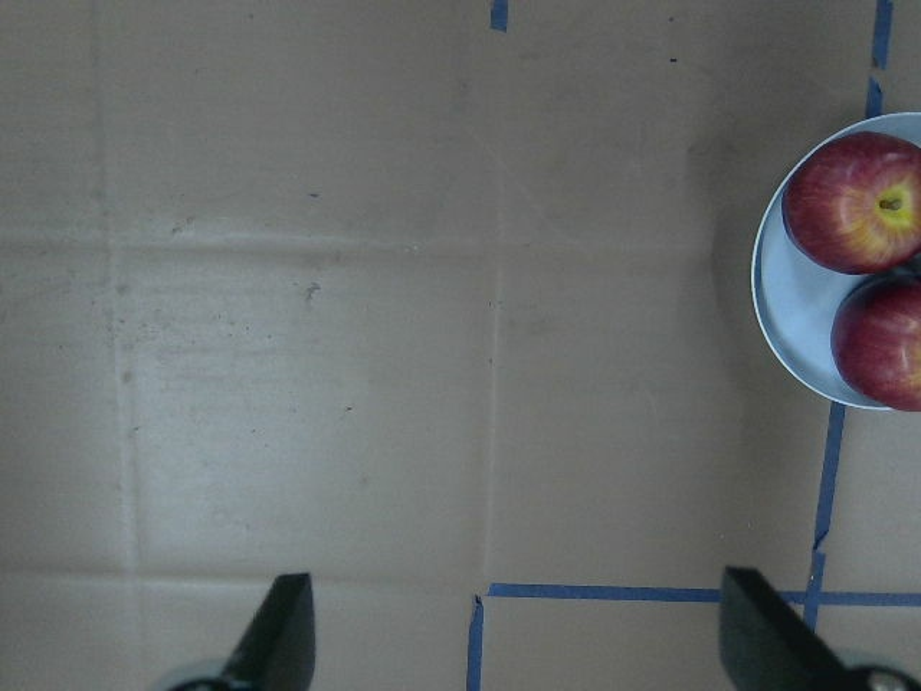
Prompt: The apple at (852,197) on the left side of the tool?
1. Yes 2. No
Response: 2.

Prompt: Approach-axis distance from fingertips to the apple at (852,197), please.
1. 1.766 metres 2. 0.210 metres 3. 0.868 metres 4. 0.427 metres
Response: 2.

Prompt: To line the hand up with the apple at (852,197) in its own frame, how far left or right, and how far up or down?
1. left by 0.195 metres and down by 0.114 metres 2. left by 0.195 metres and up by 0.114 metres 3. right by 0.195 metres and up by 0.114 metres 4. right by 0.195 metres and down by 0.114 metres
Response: 3.

